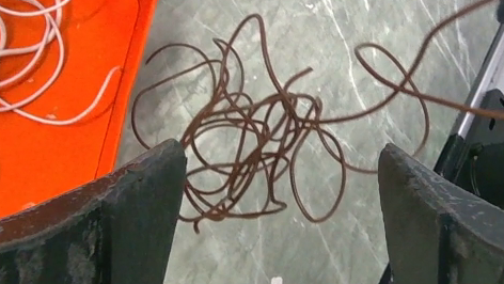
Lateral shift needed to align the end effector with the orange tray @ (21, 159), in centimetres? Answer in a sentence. The left/right gap between the gripper fingers and the orange tray @ (21, 159) measures 13.7 cm left.
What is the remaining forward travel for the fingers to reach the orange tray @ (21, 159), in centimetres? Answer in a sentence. The fingertips would draw level with the orange tray @ (21, 159) after a forward move of 4.2 cm.
